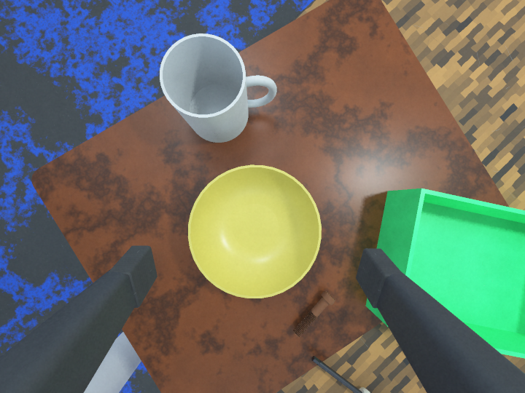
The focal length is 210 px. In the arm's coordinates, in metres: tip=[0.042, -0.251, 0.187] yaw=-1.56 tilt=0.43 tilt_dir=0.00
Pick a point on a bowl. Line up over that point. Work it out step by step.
Bowl: pixel (254, 231)
Where the gripper would land: (256, 220)
Gap right in the picture ≈ -0.002 m
Gap up in the picture ≈ -0.016 m
Picture right, in the arm's axes = (cos(yaw), sin(yaw)) = (cos(-1.56), sin(-1.56)) = (0.011, -1.000)
Picture up, in the arm's axes = (-sin(yaw), cos(yaw)) = (1.000, 0.011)
Move = gap right · picture right + gap up · picture up = -0.002 · (0.011, -1.000) + (-0.016) · (1.000, 0.011) = (-0.016, 0.002) m
Goal = tip + move = (0.042, -0.251) + (-0.016, 0.002) = (0.026, -0.249) m
Length of the move = √((-0.016)² + 0.002²) = 0.016 m
Lined up already (within 0.02 m)? 0.016 < 0.02, so yes
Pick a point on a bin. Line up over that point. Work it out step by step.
Bin: pixel (461, 259)
Where the gripper would land: (256, 220)
Gap right in the picture ≈ 0.306 m
Gap up in the picture ≈ -0.054 m
Picture right, in the arm's axes = (cos(yaw), sin(yaw)) = (cos(-1.56), sin(-1.56)) = (0.011, -1.000)
Picture up, in the arm's axes = (-sin(yaw), cos(yaw)) = (1.000, 0.011)
Move = gap right · picture right + gap up · picture up = 0.306 · (0.011, -1.000) + (-0.054) · (1.000, 0.011) = (-0.051, -0.307) m
Goal = tip + move = (0.042, -0.251) + (-0.051, -0.307) = (-0.009, -0.558) m
Length of the move = √((-0.051)² + (-0.307)²) = 0.311 m
Lined up already (within 0.02 m)? 0.311 ≥ 0.02, so no
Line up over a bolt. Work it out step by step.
Bolt: pixel (313, 313)
Where the gripper would land: (256, 220)
Gap right in the picture ≈ 0.082 m
Gap up in the picture ≈ -0.127 m
Picture right, in the arm's axes = (cos(yaw), sin(yaw)) = (cos(-1.56), sin(-1.56)) = (0.011, -1.000)
Picture up, in the arm's axes = (-sin(yaw), cos(yaw)) = (1.000, 0.011)
Move = gap right · picture right + gap up · picture up = 0.082 · (0.011, -1.000) + (-0.127) · (1.000, 0.011) = (-0.126, -0.083) m
Goal = tip + move = (0.042, -0.251) + (-0.126, -0.083) = (-0.084, -0.334) m
Length of the move = √((-0.126)² + (-0.083)²) = 0.151 m
Lined up already (within 0.02 m)? 0.151 ≥ 0.02, so no
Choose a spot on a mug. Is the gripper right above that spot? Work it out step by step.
Mug: pixel (211, 86)
Where the gripper would land: (256, 220)
Gap right in the picture ≈ -0.069 m
Gap up in the picture ≈ 0.194 m
Picture right, in the arm's axes = (cos(yaw), sin(yaw)) = (cos(-1.56), sin(-1.56)) = (0.011, -1.000)
Picture up, in the arm's axes = (-sin(yaw), cos(yaw)) = (1.000, 0.011)
Move = gap right · picture right + gap up · picture up = -0.069 · (0.011, -1.000) + 0.194 · (1.000, 0.011) = (0.193, 0.071) m
Goal = tip + move = (0.042, -0.251) + (0.193, 0.071) = (0.235, -0.180) m
Length of the move = √(0.193² + 0.071²) = 0.206 m
Lined up (within 0.02 m)? 0.206 ≥ 0.02, so no
